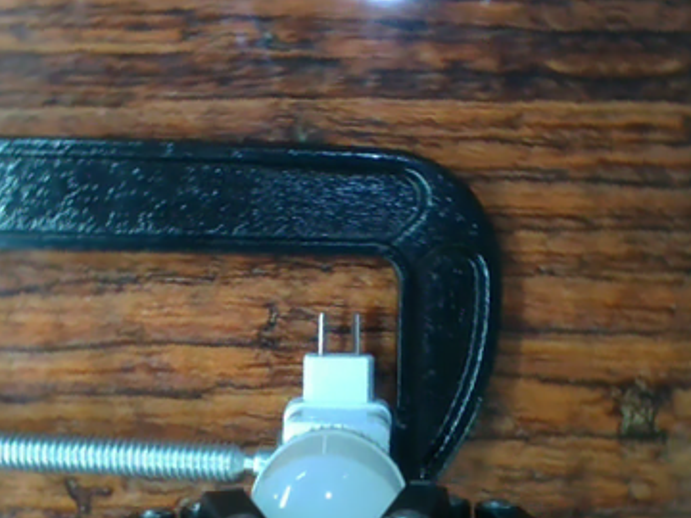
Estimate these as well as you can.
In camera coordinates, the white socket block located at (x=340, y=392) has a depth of 13.4 inches.
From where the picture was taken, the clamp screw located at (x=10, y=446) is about 13.4 inches away.
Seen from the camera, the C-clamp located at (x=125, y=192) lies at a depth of 13.7 inches.
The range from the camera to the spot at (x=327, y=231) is 13.6 inches.
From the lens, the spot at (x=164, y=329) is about 14.2 inches away.
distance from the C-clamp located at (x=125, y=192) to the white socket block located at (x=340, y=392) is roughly 4.6 inches
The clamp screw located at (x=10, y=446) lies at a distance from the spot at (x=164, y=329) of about 2.9 inches.
